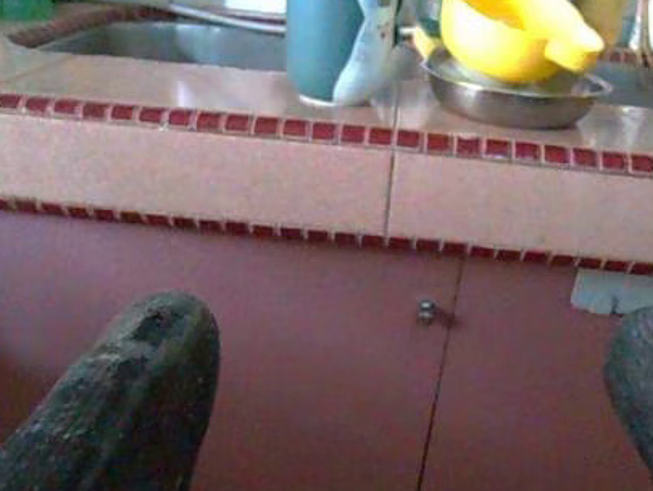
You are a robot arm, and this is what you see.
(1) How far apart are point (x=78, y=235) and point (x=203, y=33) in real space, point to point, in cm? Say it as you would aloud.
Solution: forty-three centimetres
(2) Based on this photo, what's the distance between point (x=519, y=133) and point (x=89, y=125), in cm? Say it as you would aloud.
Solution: twenty-nine centimetres
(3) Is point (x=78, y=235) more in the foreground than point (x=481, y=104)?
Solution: no
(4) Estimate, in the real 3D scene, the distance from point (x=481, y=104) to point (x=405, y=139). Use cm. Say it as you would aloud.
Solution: seven centimetres
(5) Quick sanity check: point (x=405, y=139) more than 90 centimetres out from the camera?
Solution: no
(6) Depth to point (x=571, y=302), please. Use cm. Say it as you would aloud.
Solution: fifty-two centimetres
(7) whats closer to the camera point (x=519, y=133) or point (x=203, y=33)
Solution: point (x=519, y=133)
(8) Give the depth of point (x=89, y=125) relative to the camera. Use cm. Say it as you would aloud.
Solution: forty-five centimetres
